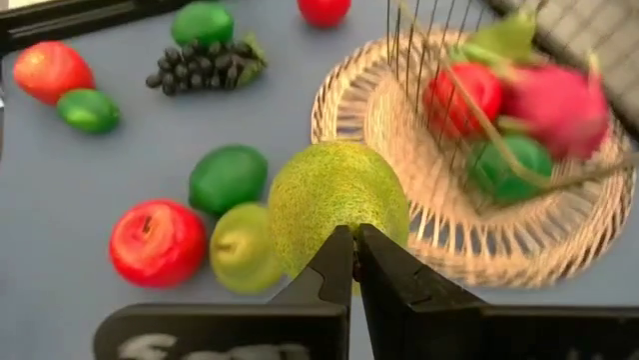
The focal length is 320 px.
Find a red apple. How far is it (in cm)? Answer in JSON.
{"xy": [158, 236], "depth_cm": 26.8}
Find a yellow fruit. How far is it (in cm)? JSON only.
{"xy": [335, 188], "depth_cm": 12.9}
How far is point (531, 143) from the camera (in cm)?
30.6
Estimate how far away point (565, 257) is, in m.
0.31
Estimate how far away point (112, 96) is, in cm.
42.4
